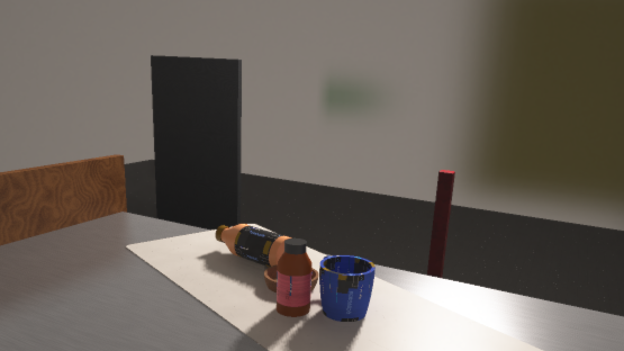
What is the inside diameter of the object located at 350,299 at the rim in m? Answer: 0.067
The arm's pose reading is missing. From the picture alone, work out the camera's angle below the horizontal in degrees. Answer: 11
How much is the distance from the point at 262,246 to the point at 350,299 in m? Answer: 0.223
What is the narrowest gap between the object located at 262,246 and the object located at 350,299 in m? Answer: 0.088
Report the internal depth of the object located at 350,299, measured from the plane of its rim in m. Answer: 0.067
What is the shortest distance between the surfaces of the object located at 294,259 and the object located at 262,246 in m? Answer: 0.101
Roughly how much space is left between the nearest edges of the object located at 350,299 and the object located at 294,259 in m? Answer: 0.010
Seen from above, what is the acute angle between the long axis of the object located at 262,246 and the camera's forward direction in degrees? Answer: 52
